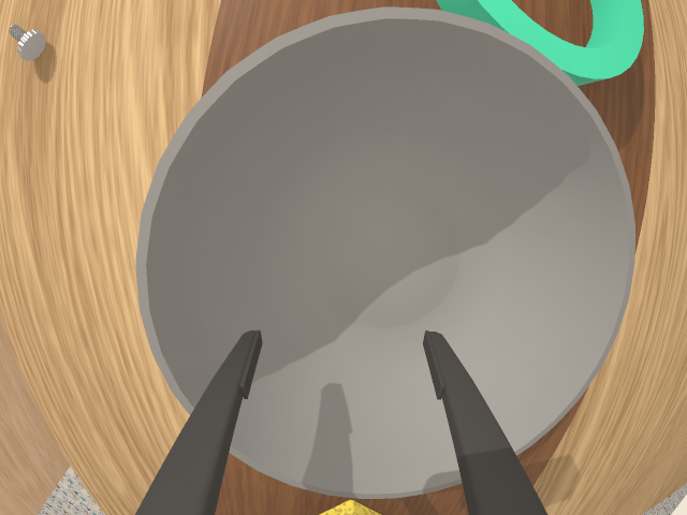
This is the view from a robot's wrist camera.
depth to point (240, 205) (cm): 10.0
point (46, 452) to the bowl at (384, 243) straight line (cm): 63.4
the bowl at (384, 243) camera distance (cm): 12.3
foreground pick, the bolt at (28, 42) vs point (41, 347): bolt at (28, 42)
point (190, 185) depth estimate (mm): 77
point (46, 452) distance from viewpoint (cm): 34.5
